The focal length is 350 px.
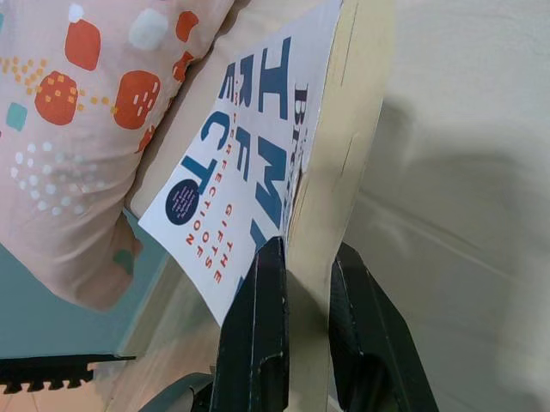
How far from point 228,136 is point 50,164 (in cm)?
16.3

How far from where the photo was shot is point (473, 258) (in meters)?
0.136

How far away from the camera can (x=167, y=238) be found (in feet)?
0.793

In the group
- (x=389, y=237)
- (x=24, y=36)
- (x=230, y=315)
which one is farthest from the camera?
(x=24, y=36)

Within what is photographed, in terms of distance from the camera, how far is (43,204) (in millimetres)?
292

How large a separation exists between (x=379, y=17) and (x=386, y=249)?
0.344 feet

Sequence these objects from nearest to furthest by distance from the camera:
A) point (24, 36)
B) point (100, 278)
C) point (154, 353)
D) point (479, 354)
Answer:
point (479, 354)
point (24, 36)
point (100, 278)
point (154, 353)

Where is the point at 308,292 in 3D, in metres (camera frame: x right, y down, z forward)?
(0.008, 0.022, 0.083)

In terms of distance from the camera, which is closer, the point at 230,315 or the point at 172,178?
the point at 230,315

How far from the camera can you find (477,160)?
5.67 inches

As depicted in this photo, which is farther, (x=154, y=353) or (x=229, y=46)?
(x=154, y=353)

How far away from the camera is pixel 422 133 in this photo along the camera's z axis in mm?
161

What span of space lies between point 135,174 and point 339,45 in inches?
12.04

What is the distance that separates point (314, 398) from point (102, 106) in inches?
10.68

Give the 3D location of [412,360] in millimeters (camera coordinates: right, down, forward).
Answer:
(27, 30, 67)

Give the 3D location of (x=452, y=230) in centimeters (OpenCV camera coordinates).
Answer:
(7.3, 1.2, 14.3)

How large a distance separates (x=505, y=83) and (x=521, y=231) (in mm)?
62

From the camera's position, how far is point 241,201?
0.177 m

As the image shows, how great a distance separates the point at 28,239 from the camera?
0.302 meters

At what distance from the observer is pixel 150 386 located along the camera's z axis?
2.989 feet

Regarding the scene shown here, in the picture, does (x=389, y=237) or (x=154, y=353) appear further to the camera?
(x=154, y=353)

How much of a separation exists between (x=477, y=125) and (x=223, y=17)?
0.235 metres

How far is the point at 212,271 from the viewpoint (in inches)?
7.61
